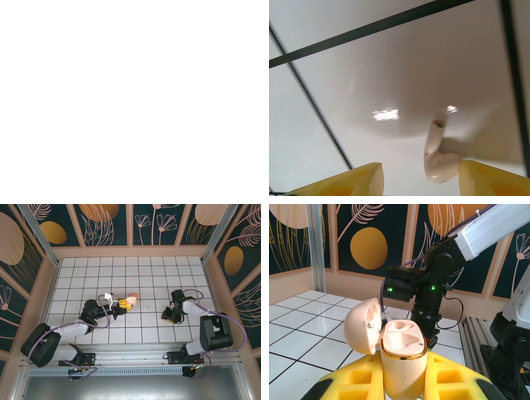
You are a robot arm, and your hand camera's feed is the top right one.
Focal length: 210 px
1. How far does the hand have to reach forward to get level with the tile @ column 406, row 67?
14mm
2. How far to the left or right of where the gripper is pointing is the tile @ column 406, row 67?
left: 6mm
